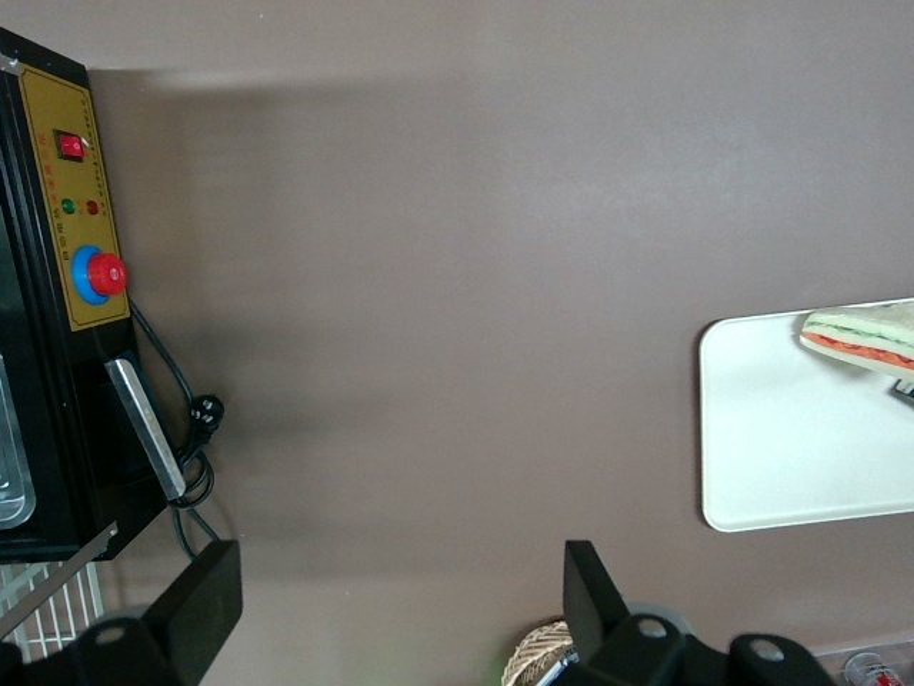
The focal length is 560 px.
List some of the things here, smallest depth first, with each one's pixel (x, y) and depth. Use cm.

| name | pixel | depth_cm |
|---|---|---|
| sandwich | [871, 337] | 53.8 |
| white wire rack | [44, 608] | 62.5 |
| white rectangular tray | [791, 433] | 64.2 |

